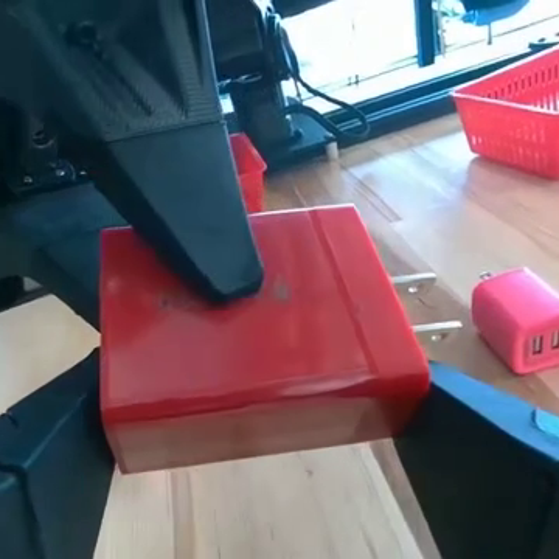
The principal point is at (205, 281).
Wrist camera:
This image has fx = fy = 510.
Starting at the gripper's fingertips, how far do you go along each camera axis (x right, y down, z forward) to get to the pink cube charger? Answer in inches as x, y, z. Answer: [5.2, 0.0, 4.7]
